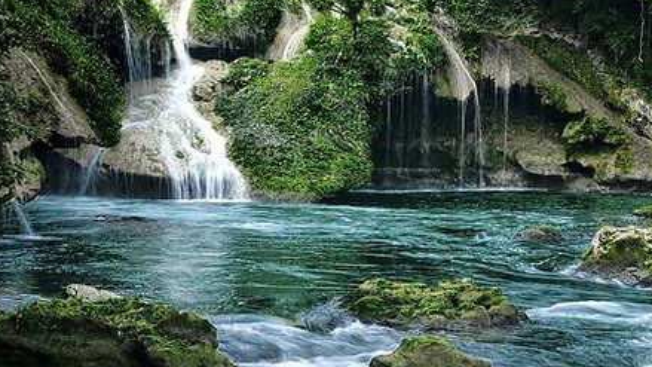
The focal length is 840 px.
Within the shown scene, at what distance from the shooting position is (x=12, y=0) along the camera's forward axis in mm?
14777

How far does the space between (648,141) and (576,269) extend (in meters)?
15.1

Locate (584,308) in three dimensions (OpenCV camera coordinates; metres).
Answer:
(2.92, 1.41, 9.40)

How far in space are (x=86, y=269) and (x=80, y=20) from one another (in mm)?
11093

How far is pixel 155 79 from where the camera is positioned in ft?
73.5

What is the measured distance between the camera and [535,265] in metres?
12.2

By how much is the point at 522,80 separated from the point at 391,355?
2074cm

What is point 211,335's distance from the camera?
7083 mm

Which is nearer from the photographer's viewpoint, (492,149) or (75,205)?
(75,205)

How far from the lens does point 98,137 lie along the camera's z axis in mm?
14530

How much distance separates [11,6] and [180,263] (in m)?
5.91

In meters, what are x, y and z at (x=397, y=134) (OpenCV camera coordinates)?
(2.13, -1.46, 25.07)

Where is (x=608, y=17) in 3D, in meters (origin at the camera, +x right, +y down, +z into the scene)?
(9.17, -5.41, 26.85)

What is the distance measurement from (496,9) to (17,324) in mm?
21817

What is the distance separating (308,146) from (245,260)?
9541 mm

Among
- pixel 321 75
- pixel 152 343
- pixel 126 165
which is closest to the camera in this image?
pixel 152 343

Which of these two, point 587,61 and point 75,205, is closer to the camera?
point 75,205

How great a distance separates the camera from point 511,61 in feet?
84.8

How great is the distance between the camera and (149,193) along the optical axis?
63.9 feet

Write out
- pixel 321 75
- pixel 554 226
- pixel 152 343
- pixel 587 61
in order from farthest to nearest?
pixel 587 61 > pixel 321 75 > pixel 554 226 > pixel 152 343

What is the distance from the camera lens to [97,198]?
1917 cm

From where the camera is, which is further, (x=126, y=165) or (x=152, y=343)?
(x=126, y=165)

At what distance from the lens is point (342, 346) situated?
302 inches
